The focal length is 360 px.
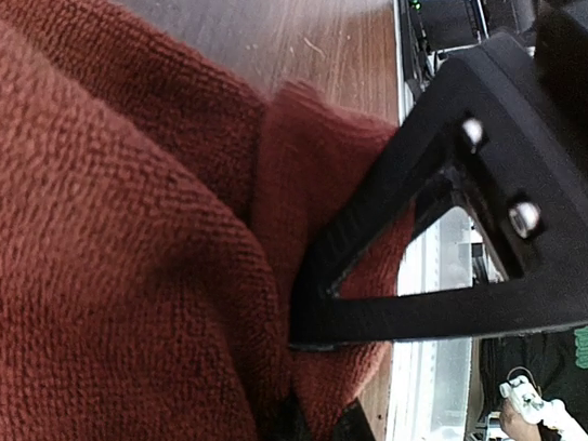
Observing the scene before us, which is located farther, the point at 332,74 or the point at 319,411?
the point at 332,74

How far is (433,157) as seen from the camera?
0.081m

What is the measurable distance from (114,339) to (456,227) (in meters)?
0.498

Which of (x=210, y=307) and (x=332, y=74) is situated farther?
(x=332, y=74)

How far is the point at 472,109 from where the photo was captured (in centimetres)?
7.1

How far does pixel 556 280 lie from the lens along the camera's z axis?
0.055 meters

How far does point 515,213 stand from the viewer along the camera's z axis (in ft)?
0.210

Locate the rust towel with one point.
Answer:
(103, 217)

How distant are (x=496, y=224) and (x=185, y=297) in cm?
6.7

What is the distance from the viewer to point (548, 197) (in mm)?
58

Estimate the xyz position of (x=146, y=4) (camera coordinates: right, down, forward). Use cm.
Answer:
(-3.6, -5.2, 7.3)

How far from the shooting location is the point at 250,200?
0.084m

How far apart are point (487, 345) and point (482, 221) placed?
97.6cm

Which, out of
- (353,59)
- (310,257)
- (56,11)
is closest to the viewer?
(56,11)

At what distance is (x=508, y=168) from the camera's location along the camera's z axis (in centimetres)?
6.6

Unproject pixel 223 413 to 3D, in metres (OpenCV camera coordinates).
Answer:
(-0.015, 0.040, 0.068)

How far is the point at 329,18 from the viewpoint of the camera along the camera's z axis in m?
0.165
